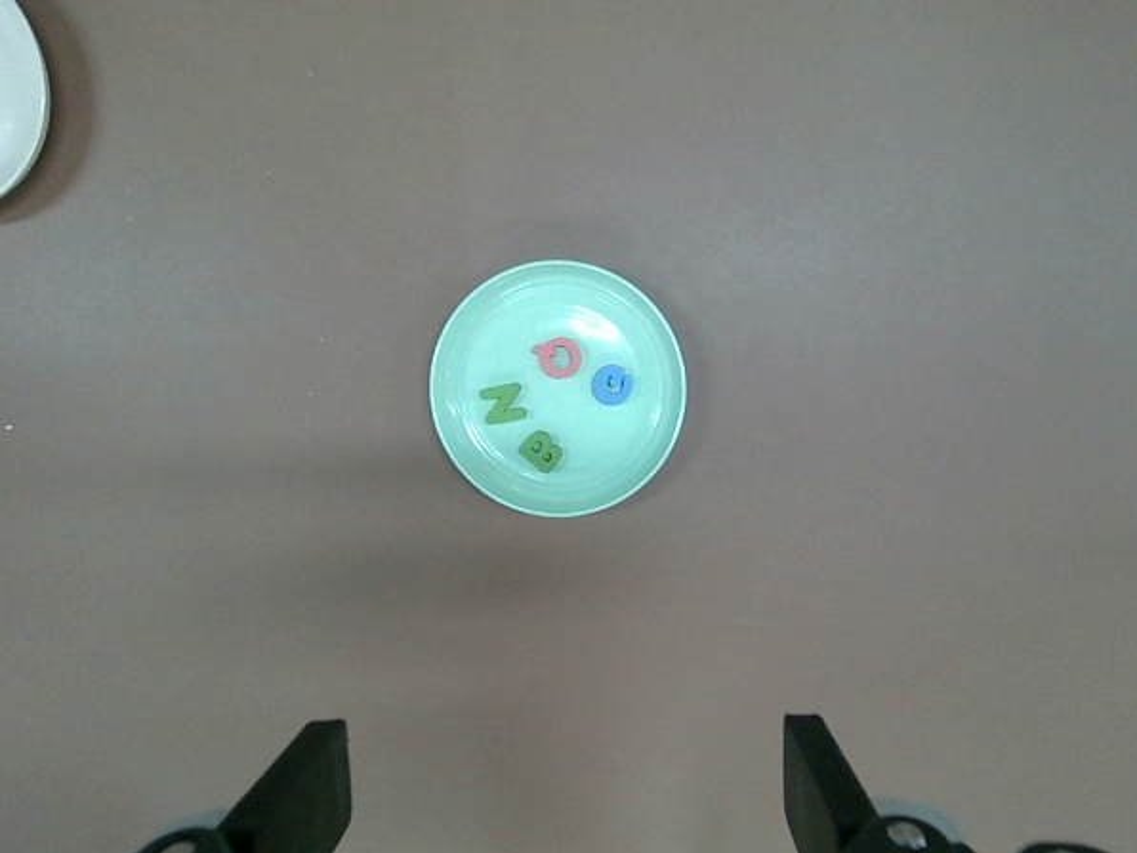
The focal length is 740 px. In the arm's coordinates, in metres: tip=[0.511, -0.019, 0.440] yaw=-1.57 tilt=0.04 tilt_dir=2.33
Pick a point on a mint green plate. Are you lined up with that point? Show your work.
Mint green plate: pixel (558, 386)
Where the gripper would land: (613, 456)
Gap right in the image ~ -0.044 m
Gap up in the image ~ 0.057 m
Image right, in the arm's axes = (cos(yaw), sin(yaw)) = (cos(-1.57), sin(-1.57)) = (0.001, -1.000)
Image up, in the arm's axes = (-sin(yaw), cos(yaw)) = (1.000, 0.001)
Move = gap right * image right + gap up * image up = -0.044 * (0.001, -1.000) + 0.057 * (1.000, 0.001) = (0.057, 0.044) m
Goal = tip + move = (0.511, -0.019) + (0.057, 0.044) = (0.568, 0.025) m
Length of the move = sqrt(0.057**2 + 0.044**2) = 0.072 m
Lined up (within 0.02 m)? 0.072 >= 0.02, so no
